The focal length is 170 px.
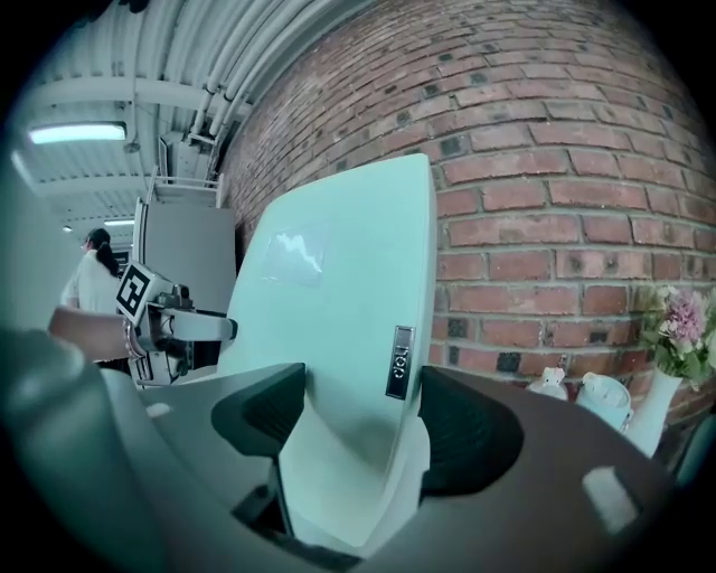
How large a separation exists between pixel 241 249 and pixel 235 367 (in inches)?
43.00

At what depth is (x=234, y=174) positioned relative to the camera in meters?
1.069

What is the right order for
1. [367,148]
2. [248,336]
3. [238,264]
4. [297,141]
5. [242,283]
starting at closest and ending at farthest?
[248,336] < [242,283] < [367,148] < [297,141] < [238,264]

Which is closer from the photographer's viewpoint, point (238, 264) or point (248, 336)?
point (248, 336)

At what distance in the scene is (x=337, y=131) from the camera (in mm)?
399

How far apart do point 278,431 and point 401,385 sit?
62mm

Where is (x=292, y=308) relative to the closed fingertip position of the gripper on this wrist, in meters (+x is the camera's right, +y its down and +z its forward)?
(-0.040, -0.036, 0.005)

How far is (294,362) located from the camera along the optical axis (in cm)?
10.3

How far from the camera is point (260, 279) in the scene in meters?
0.134

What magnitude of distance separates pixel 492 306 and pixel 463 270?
0.264 ft

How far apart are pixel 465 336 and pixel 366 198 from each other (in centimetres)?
29.7

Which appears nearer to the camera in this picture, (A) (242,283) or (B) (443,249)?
(A) (242,283)

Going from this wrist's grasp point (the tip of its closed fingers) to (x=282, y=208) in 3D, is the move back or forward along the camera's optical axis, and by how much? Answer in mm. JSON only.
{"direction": "forward", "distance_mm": 37}

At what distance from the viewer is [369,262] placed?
0.097 meters

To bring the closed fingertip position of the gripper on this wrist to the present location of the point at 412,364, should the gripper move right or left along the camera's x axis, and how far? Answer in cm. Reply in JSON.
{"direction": "right", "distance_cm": 3.1}

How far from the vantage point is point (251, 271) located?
0.469 ft

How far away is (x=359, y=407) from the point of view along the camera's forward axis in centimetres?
7.6

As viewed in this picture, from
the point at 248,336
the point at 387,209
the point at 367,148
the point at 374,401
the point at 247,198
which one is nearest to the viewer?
the point at 374,401

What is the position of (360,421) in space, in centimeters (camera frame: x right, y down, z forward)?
(0.0, 7.2, 7.3)

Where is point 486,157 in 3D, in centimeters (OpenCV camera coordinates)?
(22.1, -22.2, 21.4)

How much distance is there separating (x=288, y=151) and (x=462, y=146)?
0.647 meters

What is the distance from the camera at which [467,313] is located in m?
0.272

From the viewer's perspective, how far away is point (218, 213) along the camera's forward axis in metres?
0.725

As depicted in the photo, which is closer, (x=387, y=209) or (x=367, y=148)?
(x=387, y=209)

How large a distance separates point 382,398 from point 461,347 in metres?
0.281

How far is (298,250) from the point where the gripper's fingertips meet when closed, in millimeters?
89

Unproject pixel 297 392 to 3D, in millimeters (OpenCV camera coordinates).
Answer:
(-34, 59, 79)
